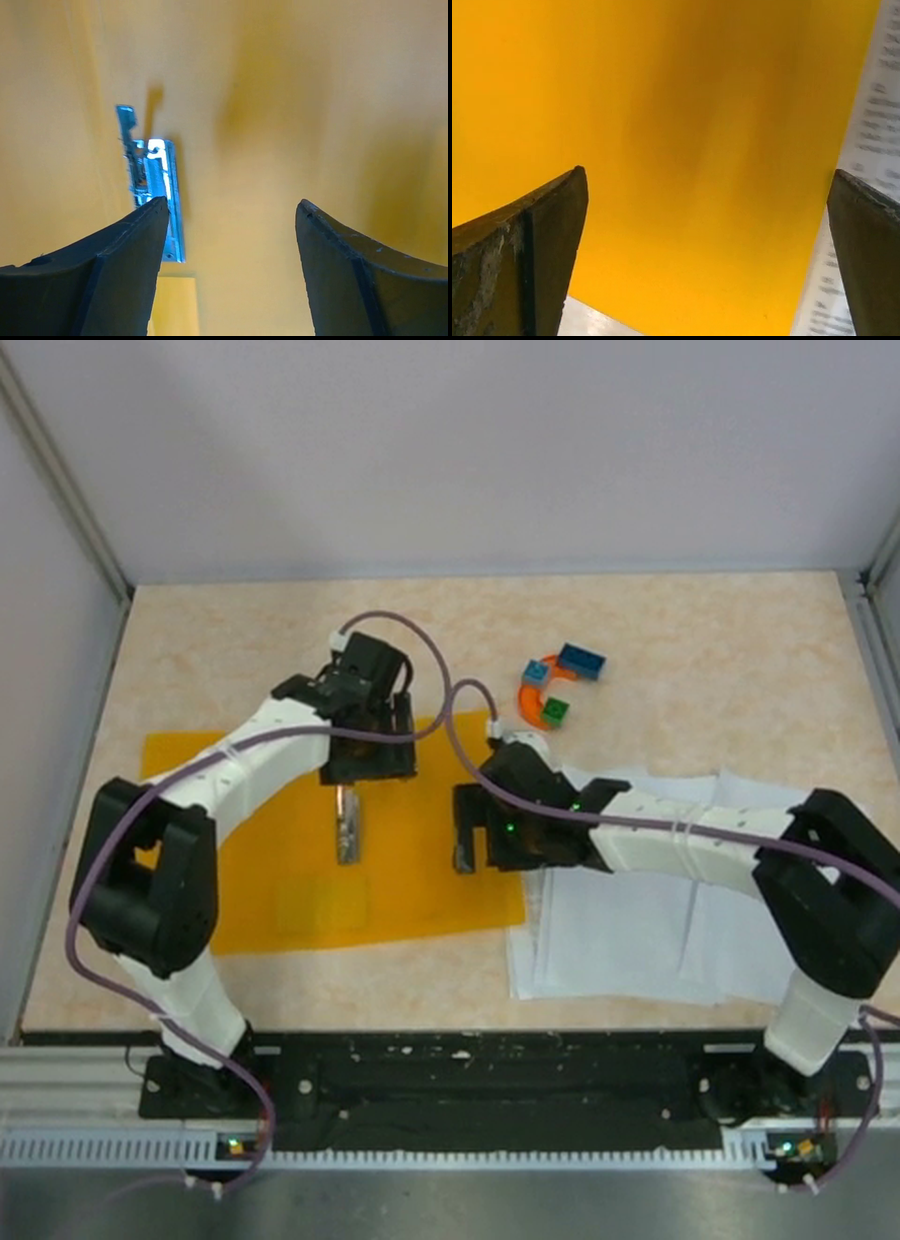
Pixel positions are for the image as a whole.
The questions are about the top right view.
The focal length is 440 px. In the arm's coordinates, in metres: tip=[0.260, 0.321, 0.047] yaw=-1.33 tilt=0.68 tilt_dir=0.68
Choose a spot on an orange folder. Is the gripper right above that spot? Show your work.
Orange folder: at (642, 73)
Going straight down, the gripper lands at: (727, 154)
Gap right in the image ≈ -0.035 m
Gap up in the image ≈ 0.029 m
Image right, in the arm's axes = (cos(yaw), sin(yaw)) = (cos(-1.33), sin(-1.33)) = (0.238, -0.971)
Image up, in the arm's axes = (-sin(yaw), cos(yaw)) = (0.971, 0.238)
Move = gap right × image right + gap up × image up = -0.035 × (0.238, -0.971) + 0.029 × (0.971, 0.238) = (0.020, 0.041) m
New position = tip + move = (0.260, 0.321) + (0.020, 0.041) = (0.280, 0.362) m
Length of the move = √(0.020² + 0.041²) = 0.046 m
Lined up (within 0.02 m)? 0.046 ≥ 0.02, so no
